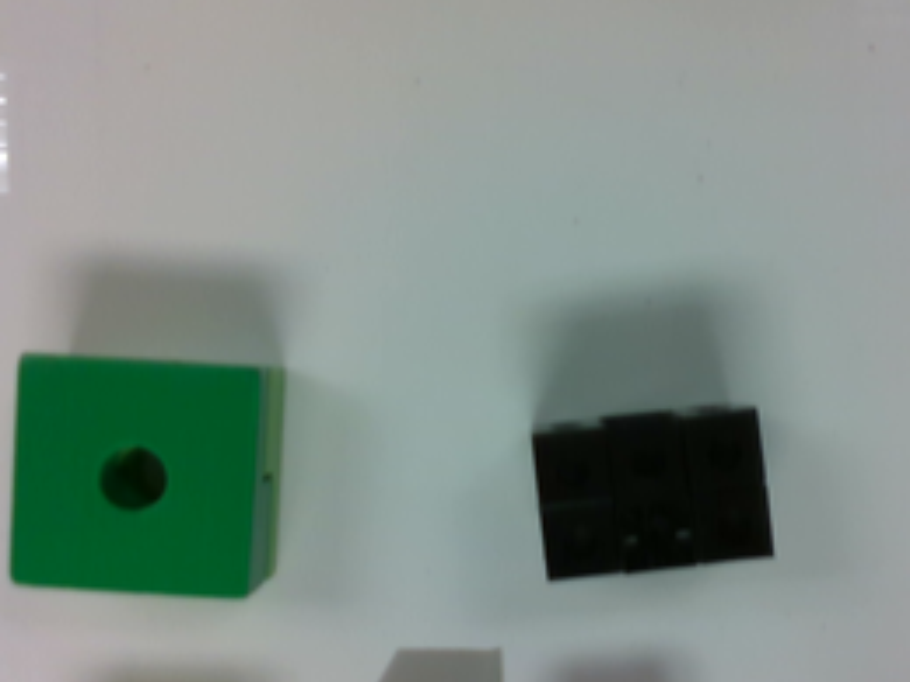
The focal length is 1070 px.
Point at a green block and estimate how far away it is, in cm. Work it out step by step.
Pixel: (145, 459)
Opposite edges: (140, 589), (152, 362)
Span in the image = √((152 - 140)² + (589 - 362)²) = 227 px
Actual span ≈ 5.8 cm
Depth = focal length · actual span / span in the image = 1070 · 5.8 / 227 = 27.3 cm
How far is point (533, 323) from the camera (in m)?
0.302
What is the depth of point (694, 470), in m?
0.268
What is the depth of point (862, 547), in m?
0.307
